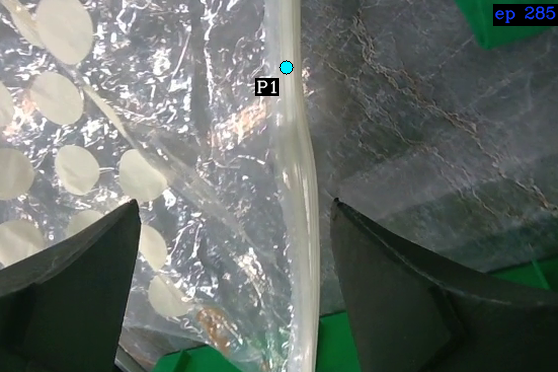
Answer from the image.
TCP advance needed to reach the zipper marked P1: 1.1 in
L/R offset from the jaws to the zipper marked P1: Right 0.7 in
